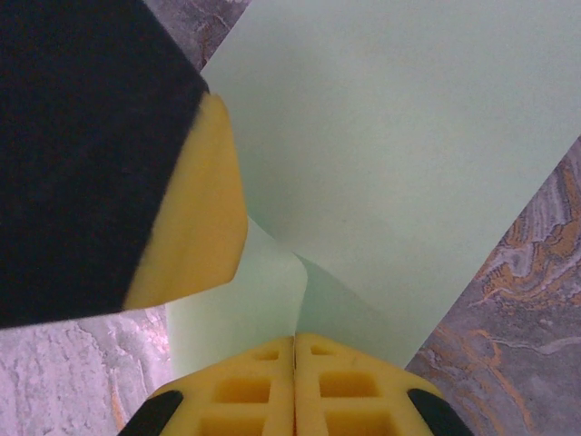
How far do you reckon the paper at (408, 136) is from pixel (292, 107)?
around 35 millimeters
Give me the range from the camera to pixel (292, 107).
around 105 millimeters
How far away does pixel (391, 30) sit from the point where this was shot?
around 103 millimeters
